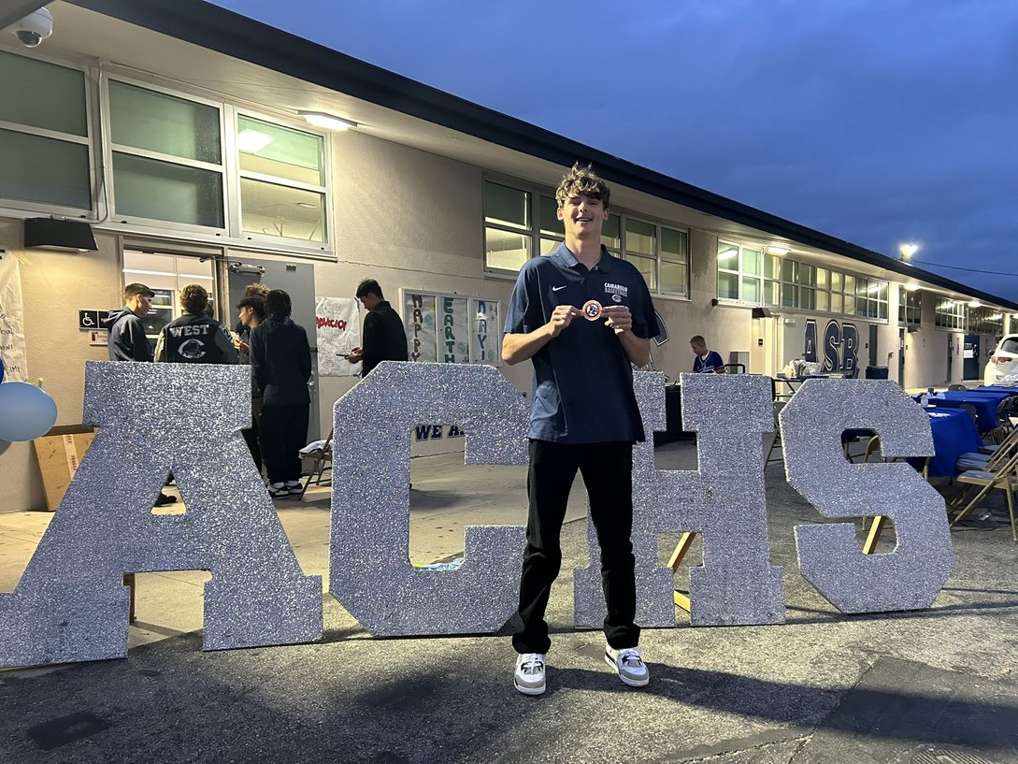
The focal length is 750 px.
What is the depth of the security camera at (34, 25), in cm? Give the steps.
Edge pixels: (16, 39), (52, 16)
Real size ≈ 28.4 cm
Size in the image = √((52 - 16)² + (39 - 16)²) = 43 px
Distance = focal length × real size / size in the image = 750 × 28.4 / 43 = 495.3 cm
